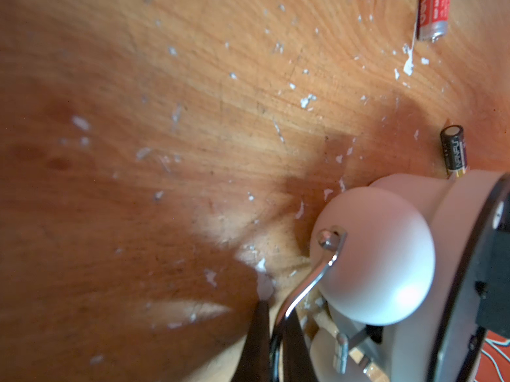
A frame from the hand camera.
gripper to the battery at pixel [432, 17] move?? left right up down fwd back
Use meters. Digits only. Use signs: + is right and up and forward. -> [+0.083, +0.113, +0.085]
